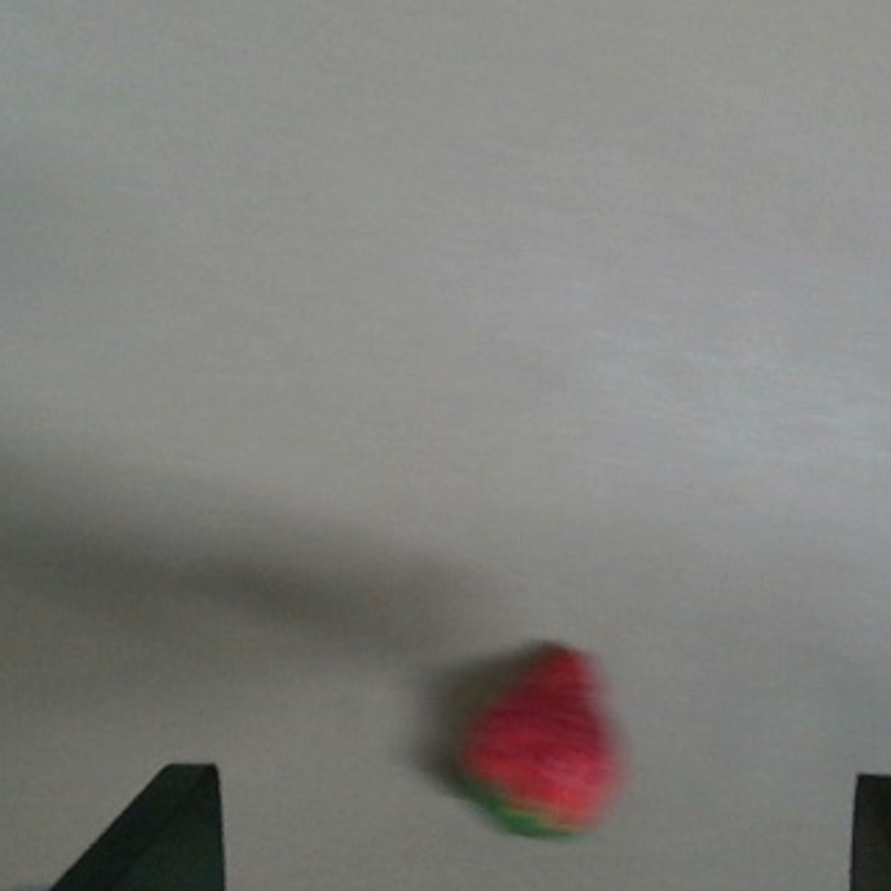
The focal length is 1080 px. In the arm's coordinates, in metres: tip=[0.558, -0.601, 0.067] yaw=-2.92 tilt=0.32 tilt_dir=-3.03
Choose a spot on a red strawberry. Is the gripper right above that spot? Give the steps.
Red strawberry: at (538, 762)
Where the gripper would land: (457, 682)
Gap right in the image ≈ 0.013 m
Gap up in the image ≈ -0.013 m
Image right, in the arm's axes = (cos(yaw), sin(yaw)) = (cos(-2.92), sin(-2.92)) = (-0.976, -0.220)
Image up, in the arm's axes = (-sin(yaw), cos(yaw)) = (0.220, -0.976)
Move = gap right × image right + gap up × image up = 0.013 × (-0.976, -0.220) + (-0.013) × (0.220, -0.976) = (-0.016, 0.010) m
New position = tip + move = (0.558, -0.601) + (-0.016, 0.010) = (0.542, -0.591) m
Distance to move = √((-0.016)² + 0.010²) = 0.019 m
Lined up (within 0.02 m)? 0.019 < 0.02, so yes
